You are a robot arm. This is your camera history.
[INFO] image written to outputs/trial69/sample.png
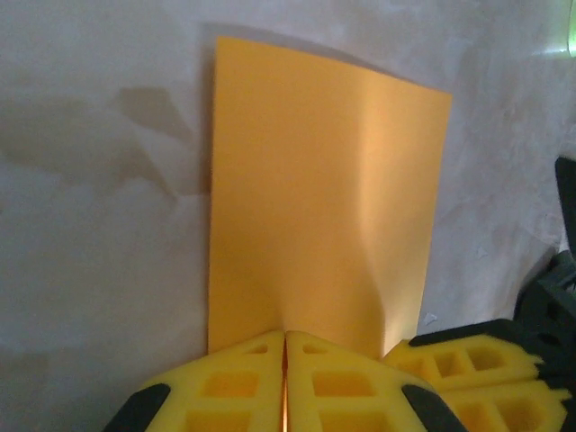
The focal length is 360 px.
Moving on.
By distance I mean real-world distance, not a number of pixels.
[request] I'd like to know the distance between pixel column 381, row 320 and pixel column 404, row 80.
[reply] 8.1 cm
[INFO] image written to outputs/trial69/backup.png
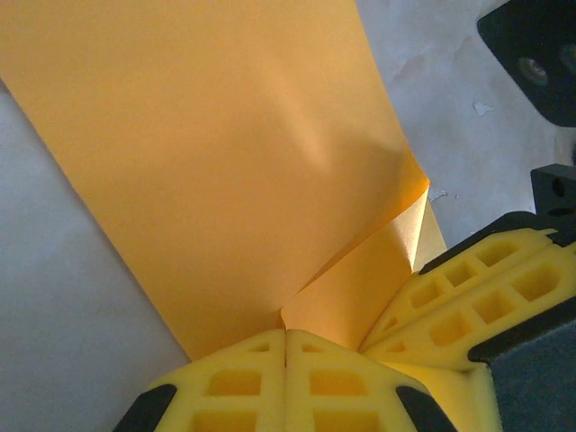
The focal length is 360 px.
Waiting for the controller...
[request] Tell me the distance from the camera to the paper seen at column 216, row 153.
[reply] 8.8 cm
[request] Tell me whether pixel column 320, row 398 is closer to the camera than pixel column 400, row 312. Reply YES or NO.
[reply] YES
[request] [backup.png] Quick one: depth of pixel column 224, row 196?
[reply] 8.9 cm
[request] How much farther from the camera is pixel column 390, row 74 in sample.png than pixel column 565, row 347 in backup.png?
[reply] 3.1 cm
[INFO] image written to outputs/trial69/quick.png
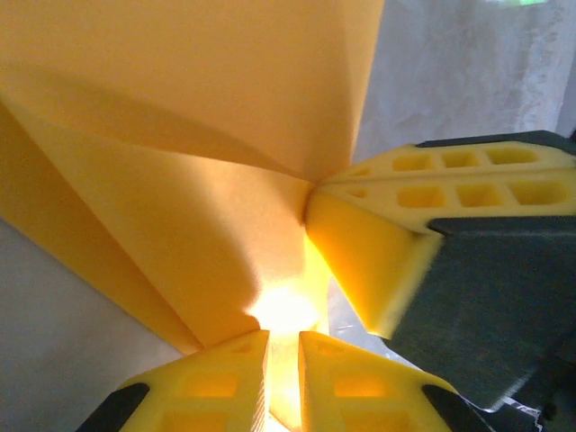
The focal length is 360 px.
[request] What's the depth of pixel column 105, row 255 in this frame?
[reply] 6.2 cm
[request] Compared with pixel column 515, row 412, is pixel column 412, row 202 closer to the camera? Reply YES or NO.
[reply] YES
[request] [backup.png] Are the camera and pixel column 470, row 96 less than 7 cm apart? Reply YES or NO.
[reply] NO
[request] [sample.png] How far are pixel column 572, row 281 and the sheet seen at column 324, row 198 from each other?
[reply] 26.7 cm
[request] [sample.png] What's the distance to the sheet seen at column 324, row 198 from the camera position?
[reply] 9.3 cm
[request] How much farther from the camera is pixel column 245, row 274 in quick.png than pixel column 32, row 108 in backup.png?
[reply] 2.2 cm
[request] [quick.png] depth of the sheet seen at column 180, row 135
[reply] 6.9 cm
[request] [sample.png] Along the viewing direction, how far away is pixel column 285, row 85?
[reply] 7.7 cm
